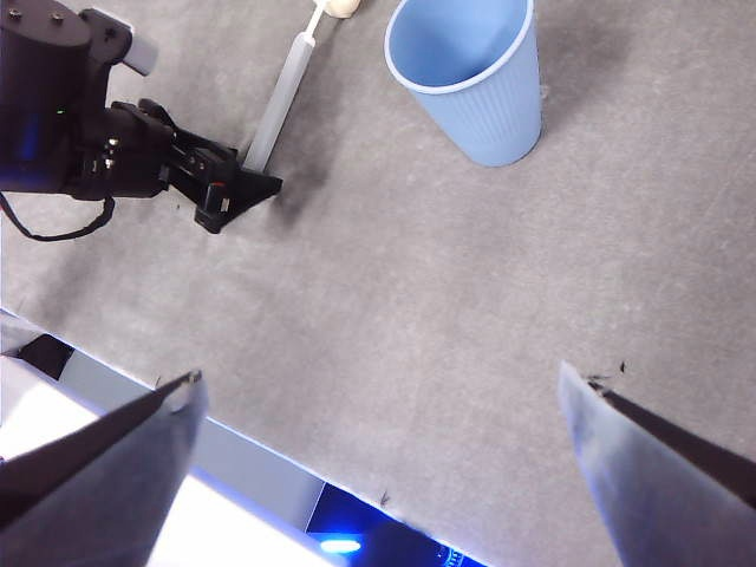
The in-plane displacement between the gripper axis and the brush handle at column 302, row 46 amounts to 7 cm to the left and 9 cm up.
Along where the gripper points, the separation between its tips and the brush handle at column 302, row 46 is 39 cm.
